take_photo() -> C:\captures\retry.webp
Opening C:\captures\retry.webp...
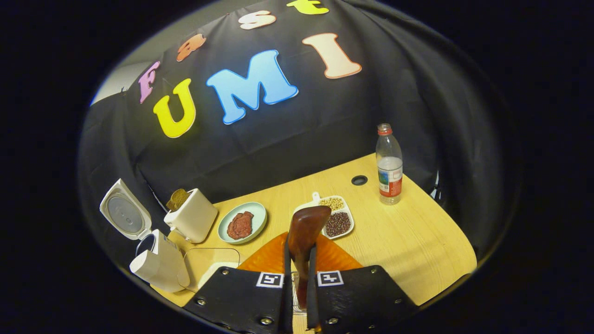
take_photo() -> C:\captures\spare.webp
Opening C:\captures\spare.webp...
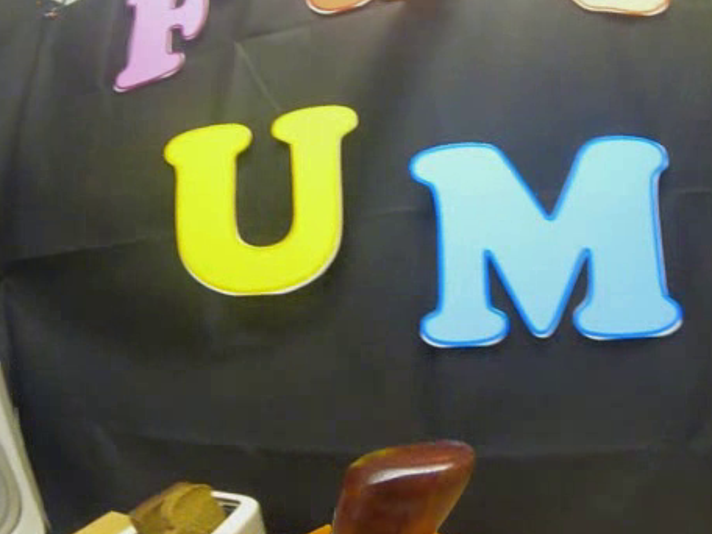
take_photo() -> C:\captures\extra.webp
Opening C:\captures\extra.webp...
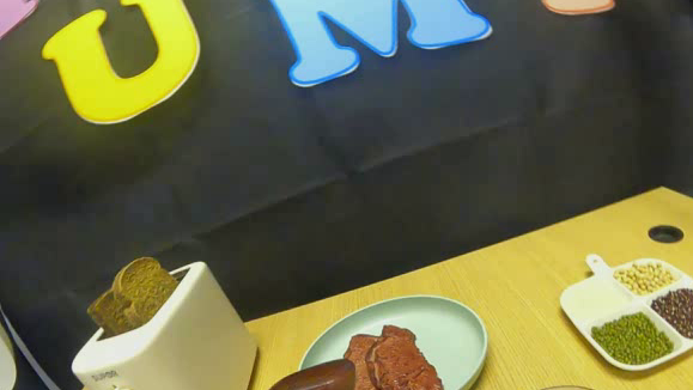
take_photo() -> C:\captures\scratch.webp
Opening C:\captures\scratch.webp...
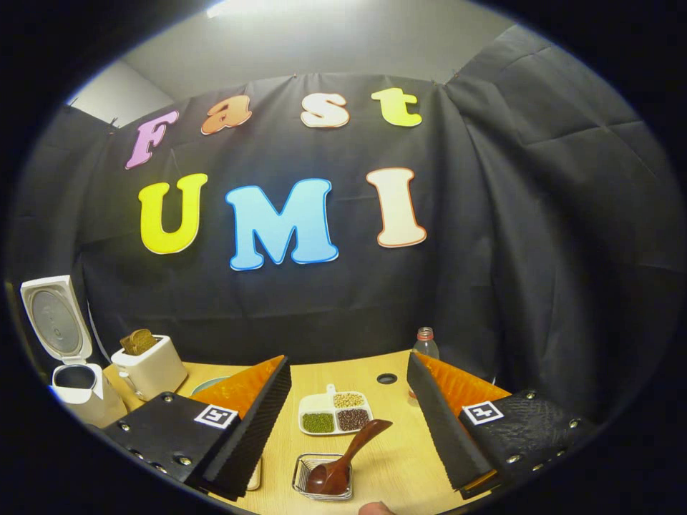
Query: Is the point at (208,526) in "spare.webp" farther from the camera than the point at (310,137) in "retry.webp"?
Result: no
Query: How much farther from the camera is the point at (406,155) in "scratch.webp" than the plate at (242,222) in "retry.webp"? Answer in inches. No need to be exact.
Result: 11
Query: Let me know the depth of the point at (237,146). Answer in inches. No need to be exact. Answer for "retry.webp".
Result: 25
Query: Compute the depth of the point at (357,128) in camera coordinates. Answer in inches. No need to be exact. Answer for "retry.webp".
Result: 23
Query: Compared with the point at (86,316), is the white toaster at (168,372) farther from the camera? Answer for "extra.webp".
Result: no
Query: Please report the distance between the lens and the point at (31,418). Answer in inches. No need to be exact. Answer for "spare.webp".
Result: 34
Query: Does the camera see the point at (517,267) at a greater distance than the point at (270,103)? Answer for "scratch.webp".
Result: no
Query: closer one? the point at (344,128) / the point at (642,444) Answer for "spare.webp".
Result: point at (642,444)
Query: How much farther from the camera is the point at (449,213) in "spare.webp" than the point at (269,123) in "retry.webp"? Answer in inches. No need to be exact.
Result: 3
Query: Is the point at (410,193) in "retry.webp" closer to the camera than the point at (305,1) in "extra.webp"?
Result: yes
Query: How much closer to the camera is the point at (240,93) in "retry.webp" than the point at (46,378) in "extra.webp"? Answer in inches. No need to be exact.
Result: 5
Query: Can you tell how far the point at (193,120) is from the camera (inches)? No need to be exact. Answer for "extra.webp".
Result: 23
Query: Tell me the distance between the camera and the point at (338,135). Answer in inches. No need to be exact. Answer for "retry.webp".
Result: 24
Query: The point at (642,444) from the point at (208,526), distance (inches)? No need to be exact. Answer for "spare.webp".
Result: 22
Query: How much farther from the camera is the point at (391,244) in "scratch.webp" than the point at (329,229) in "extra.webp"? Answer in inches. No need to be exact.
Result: 4
